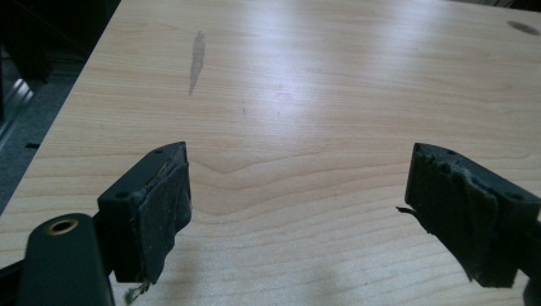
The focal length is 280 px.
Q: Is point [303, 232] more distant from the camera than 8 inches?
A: no
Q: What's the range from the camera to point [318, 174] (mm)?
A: 155
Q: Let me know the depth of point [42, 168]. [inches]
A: 5.1
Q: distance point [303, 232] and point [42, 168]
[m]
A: 0.126
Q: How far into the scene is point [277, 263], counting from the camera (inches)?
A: 4.7
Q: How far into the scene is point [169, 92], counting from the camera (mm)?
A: 180
